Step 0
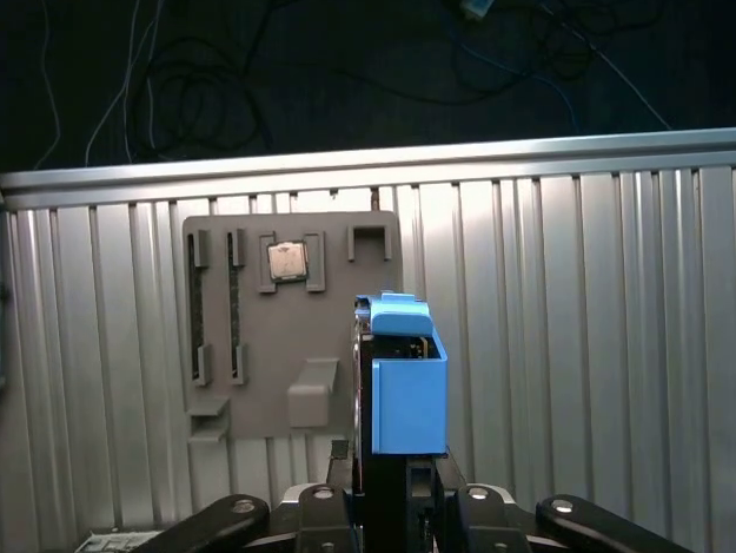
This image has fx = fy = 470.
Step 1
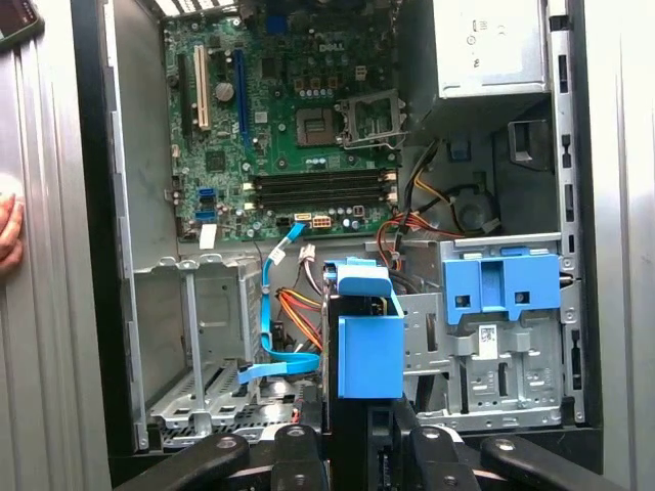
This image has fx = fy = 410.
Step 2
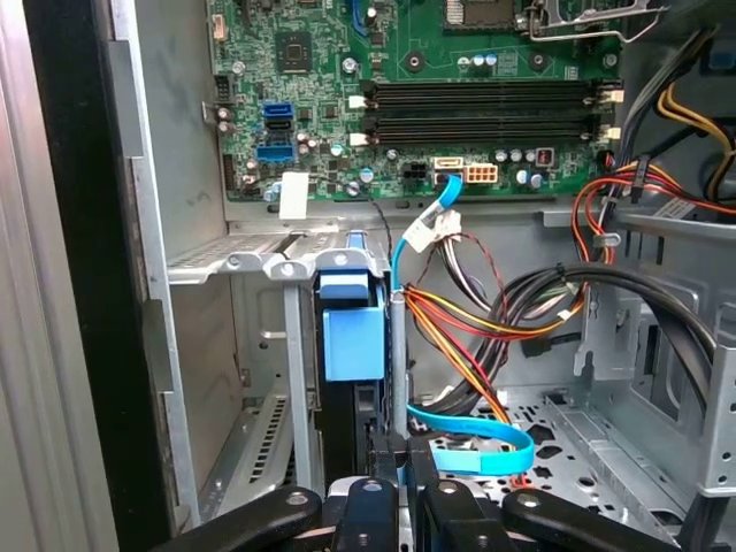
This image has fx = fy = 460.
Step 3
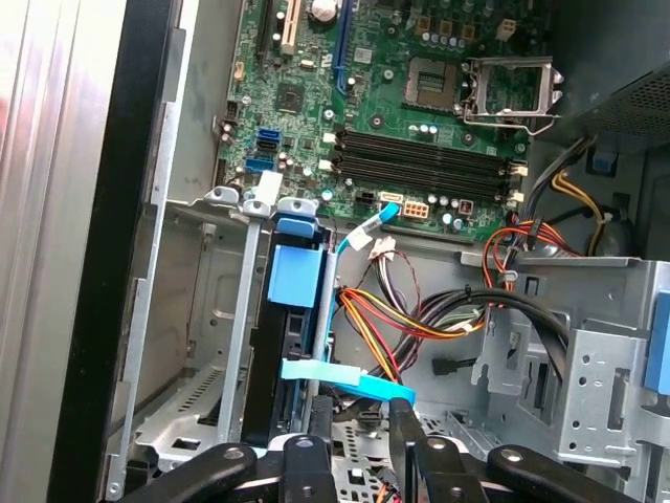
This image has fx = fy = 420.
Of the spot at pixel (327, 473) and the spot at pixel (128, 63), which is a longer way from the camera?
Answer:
The spot at pixel (128, 63)
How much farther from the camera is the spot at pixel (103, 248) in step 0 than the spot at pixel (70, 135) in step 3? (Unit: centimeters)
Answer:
10.9cm
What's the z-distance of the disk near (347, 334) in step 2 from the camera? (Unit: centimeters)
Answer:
15.9cm
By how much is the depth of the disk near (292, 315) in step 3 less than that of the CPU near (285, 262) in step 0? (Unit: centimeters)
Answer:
24.3cm
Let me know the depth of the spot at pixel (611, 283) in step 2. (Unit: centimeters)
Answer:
24.2cm
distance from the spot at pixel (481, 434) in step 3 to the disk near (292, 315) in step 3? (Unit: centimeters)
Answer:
22.2cm
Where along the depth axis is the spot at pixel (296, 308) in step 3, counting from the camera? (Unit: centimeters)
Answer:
19.4cm
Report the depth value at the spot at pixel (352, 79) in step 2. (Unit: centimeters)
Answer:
27.0cm
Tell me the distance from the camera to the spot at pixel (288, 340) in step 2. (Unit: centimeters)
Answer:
16.2cm
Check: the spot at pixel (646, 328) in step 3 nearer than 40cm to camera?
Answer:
Yes
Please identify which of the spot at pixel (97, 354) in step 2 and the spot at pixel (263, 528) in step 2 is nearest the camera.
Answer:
The spot at pixel (263, 528) in step 2
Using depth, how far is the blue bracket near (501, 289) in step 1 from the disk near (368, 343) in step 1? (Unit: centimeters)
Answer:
20.1cm
